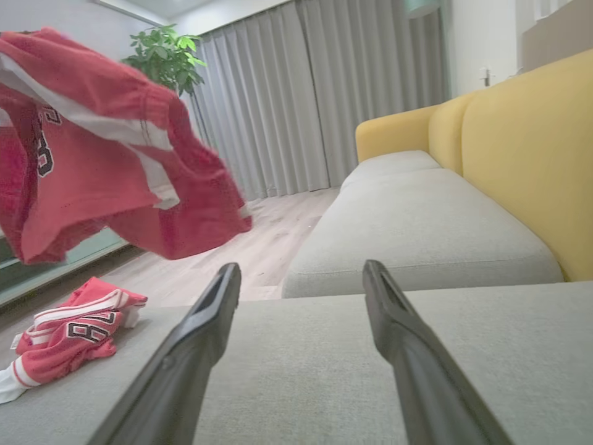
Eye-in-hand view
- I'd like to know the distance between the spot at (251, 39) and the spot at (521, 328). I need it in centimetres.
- about 418.8cm
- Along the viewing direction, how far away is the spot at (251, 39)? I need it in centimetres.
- about 374.4cm
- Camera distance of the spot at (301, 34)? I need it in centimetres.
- about 360.3cm
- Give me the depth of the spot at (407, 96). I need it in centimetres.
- about 351.2cm
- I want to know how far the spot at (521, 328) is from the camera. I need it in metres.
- about 0.309m
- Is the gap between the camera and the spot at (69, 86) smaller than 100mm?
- no
